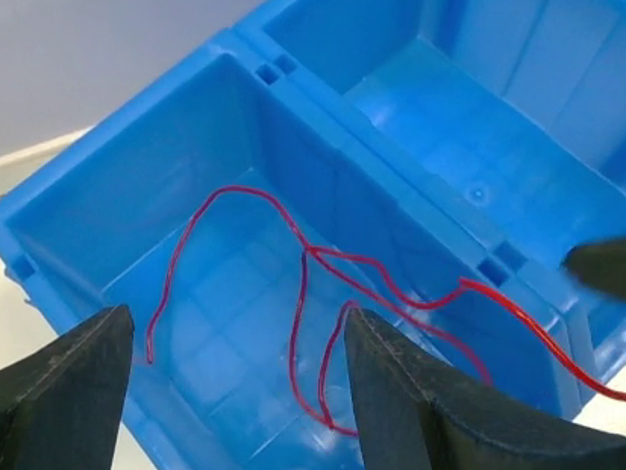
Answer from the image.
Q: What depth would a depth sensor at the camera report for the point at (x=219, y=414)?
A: Approximately 0.322 m
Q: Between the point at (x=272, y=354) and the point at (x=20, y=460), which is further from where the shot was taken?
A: The point at (x=272, y=354)
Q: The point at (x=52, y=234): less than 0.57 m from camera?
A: Yes
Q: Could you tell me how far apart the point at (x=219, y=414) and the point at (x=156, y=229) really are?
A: Approximately 0.114 m
